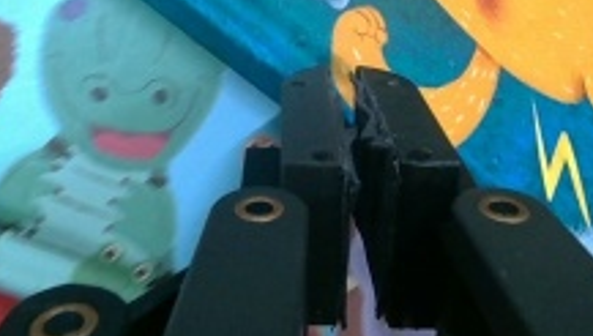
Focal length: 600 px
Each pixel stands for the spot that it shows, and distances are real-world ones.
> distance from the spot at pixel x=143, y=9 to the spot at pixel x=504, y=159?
8.0 centimeters
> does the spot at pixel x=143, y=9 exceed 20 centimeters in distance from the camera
no
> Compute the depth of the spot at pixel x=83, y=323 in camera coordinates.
6.0 centimeters
